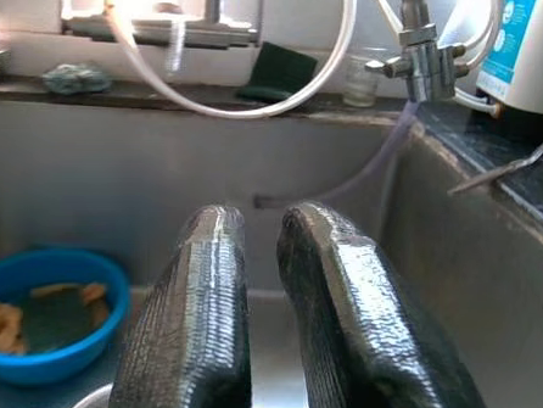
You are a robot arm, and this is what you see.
> I want to know how far the point at x=55, y=51 is from the point at x=24, y=373. I need it in inches.
Approximately 11.9 inches.
> Relative to the camera, is the point at x=331, y=324 farther off than the point at x=115, y=3?
No.
> I need to know which is nearer the camera, the point at x=500, y=263 or the point at x=10, y=334.
The point at x=500, y=263.
